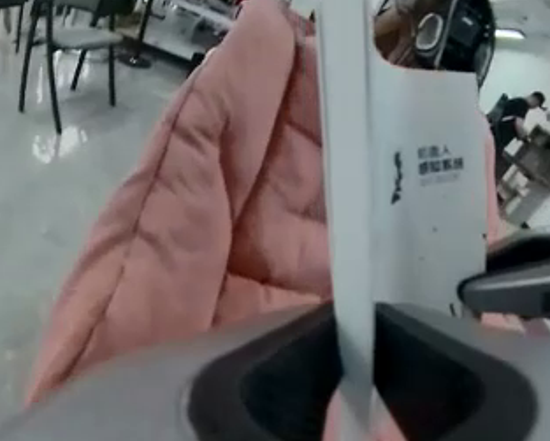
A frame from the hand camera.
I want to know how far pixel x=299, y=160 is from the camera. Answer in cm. 49.5 centimeters.
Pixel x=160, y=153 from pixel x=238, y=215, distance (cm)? 17.3 centimeters.
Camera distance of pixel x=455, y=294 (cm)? 15.9 centimeters.
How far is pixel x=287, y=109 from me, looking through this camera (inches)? 18.7 inches.
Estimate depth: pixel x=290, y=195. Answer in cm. 49.9 centimeters.
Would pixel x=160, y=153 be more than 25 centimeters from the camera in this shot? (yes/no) Yes.
